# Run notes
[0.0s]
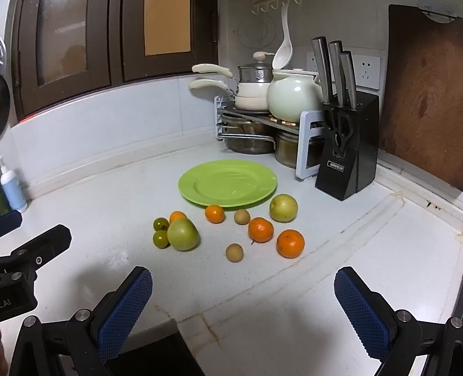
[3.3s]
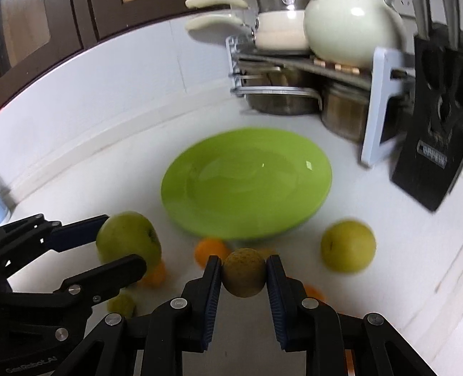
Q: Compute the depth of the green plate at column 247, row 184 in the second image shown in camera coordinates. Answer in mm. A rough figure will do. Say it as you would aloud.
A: Two hundred eighty-one millimetres.
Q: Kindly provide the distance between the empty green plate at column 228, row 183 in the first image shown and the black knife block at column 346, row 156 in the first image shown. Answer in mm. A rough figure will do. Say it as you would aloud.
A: Two hundred seventy-two millimetres.
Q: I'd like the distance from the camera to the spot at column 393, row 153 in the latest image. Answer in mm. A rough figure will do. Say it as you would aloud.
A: Two hundred ninety millimetres.
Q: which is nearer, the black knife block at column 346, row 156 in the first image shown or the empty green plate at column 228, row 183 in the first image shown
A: The black knife block.
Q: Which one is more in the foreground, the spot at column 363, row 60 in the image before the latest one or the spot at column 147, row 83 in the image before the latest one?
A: The spot at column 363, row 60 in the image before the latest one.
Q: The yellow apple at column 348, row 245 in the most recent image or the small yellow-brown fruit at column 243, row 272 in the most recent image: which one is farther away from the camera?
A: The yellow apple.
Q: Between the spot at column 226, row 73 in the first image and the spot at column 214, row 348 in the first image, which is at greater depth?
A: The spot at column 226, row 73 in the first image.
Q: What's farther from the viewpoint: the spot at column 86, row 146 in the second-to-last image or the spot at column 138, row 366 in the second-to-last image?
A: The spot at column 86, row 146 in the second-to-last image.
